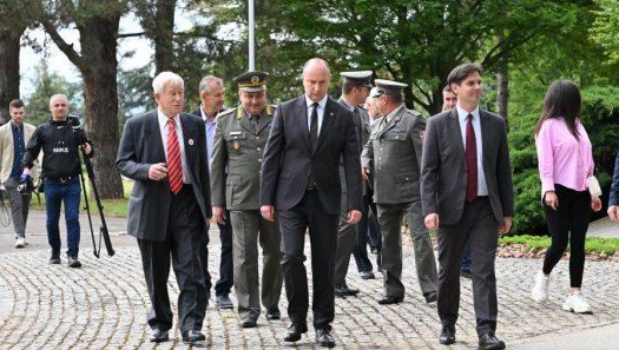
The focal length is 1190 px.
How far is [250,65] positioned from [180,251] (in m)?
22.4

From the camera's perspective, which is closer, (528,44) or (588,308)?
(588,308)

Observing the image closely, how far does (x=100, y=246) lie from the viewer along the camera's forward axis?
16.3m

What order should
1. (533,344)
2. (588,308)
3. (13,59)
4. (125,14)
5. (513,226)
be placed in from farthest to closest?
(13,59), (125,14), (513,226), (588,308), (533,344)

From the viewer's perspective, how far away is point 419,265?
10.5 meters

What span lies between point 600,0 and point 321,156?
16.7 metres

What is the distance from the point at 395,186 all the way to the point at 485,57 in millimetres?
25760

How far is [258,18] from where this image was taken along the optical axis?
32406 millimetres

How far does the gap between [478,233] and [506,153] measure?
614mm

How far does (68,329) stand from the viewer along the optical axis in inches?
358

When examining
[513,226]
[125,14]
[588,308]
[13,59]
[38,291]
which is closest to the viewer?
[588,308]

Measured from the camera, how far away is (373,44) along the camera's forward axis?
3228 centimetres

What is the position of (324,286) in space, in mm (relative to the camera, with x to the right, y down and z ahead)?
(108, 792, 8424)

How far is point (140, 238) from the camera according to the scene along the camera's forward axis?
8530mm

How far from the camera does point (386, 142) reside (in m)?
10.8

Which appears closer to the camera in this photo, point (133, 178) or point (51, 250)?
point (133, 178)

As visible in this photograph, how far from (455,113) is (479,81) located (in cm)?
27

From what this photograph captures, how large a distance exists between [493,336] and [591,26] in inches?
953

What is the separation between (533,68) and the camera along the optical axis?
42.6 meters

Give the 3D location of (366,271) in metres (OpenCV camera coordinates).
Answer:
(0.60, 1.02, 12.54)

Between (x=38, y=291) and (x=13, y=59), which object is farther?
(x=13, y=59)

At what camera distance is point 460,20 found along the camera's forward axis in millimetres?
30867

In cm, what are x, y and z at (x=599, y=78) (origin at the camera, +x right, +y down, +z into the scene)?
(849, -283, 3475)
